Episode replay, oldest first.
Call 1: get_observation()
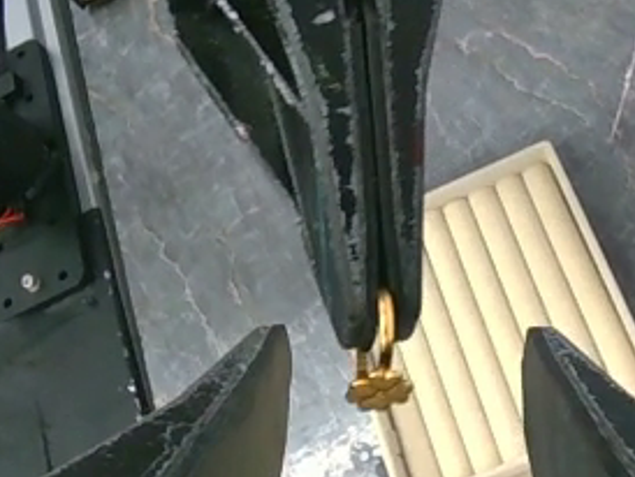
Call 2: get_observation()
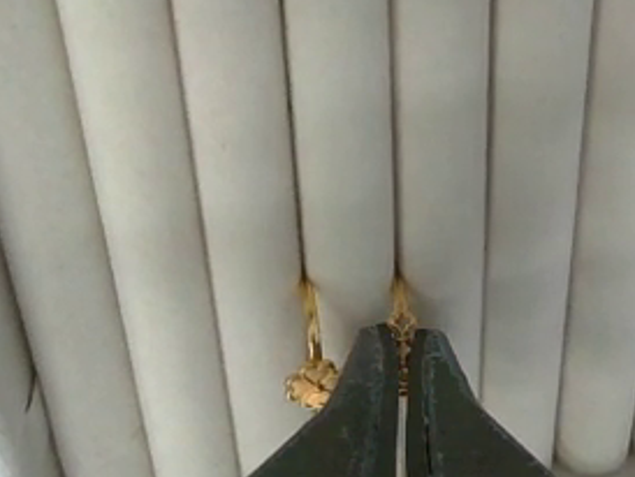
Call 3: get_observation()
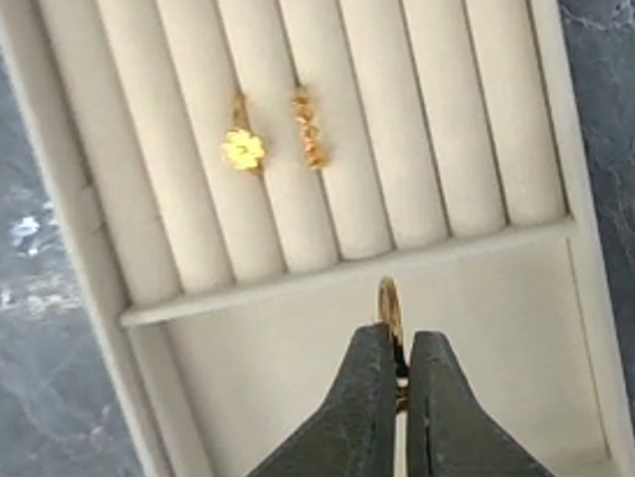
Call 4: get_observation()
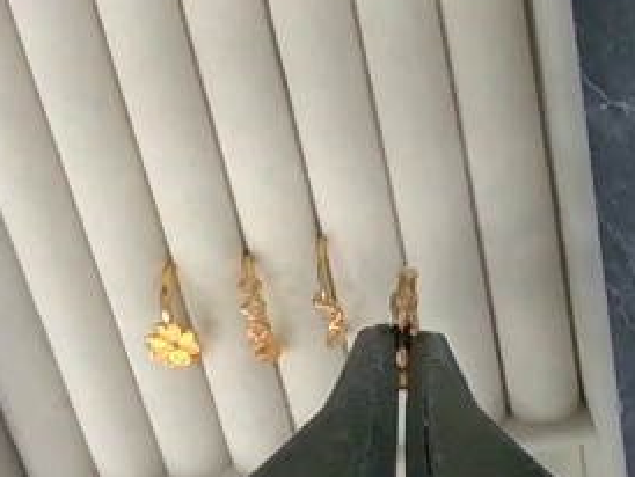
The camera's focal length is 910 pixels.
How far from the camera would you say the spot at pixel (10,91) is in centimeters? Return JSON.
{"answer_cm": 17.5}
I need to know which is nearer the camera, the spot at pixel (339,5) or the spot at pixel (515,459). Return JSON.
{"answer": "spot at pixel (515,459)"}
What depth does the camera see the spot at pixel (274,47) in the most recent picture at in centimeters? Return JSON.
{"answer_cm": 16.8}
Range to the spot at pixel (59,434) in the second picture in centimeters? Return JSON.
{"answer_cm": 15.8}
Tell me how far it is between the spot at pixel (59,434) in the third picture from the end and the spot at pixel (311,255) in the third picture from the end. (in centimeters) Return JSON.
{"answer_cm": 5.3}
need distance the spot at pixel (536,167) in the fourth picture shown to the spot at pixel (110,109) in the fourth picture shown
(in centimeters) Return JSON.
{"answer_cm": 8.1}
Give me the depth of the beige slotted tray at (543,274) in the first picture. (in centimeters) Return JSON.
{"answer_cm": 44.6}
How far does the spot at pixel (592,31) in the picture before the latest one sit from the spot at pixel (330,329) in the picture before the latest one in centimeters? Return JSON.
{"answer_cm": 11.1}
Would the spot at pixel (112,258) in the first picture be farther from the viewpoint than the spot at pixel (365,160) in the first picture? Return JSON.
{"answer": true}
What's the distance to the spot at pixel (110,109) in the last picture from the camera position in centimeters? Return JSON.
{"answer_cm": 17.5}
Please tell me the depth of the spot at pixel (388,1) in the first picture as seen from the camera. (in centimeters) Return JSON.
{"answer_cm": 13.5}
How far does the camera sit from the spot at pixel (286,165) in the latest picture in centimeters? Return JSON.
{"answer_cm": 17.6}
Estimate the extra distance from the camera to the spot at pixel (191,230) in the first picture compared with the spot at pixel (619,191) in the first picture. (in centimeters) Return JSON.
{"answer_cm": 9.6}
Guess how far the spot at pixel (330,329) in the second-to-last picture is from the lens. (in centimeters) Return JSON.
{"answer_cm": 26.5}
